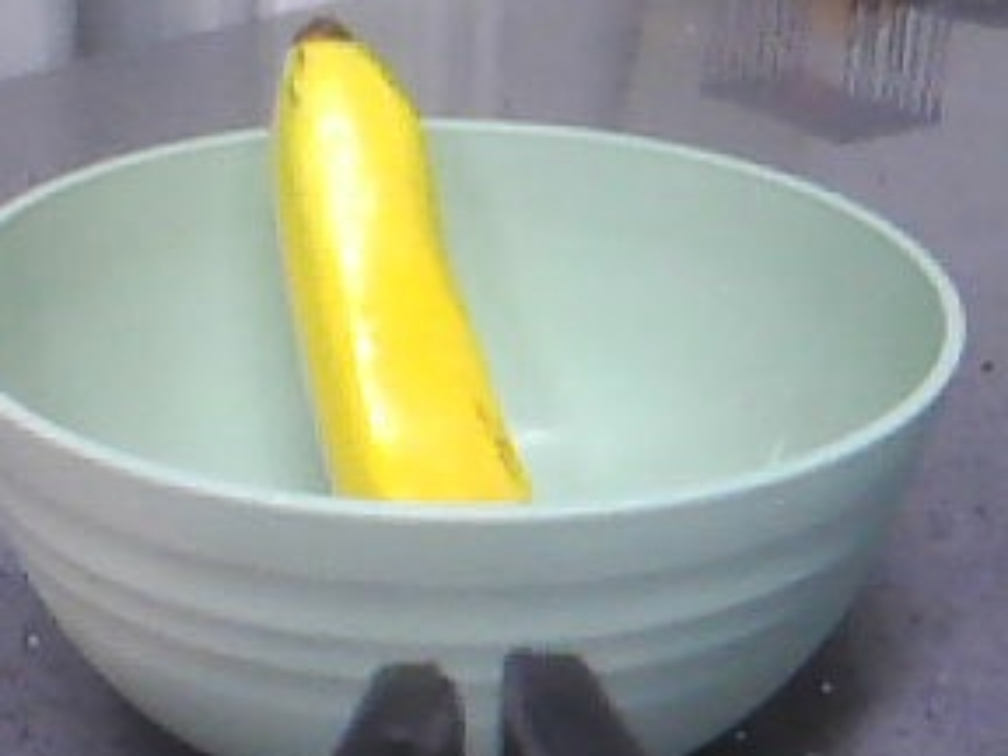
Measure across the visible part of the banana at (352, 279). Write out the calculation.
Physical span ≈ 3.7 cm
Edges: (291, 298), (445, 251)
Apparent span = √((445 − 291)² + (298 − 251)²) = 161 px
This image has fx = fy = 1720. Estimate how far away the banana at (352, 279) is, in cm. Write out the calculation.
Distance from the camera = focal length × physical span / apparent span = 1720 × 3.7 / 161 = 39.5 cm
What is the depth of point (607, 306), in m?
0.420
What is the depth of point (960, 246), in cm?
66.4
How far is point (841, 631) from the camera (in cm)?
41.0
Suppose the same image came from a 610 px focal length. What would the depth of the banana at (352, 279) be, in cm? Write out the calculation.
Distance from the camera = focal length × physical span / apparent span = 610 × 3.7 / 161 = 14.0 cm
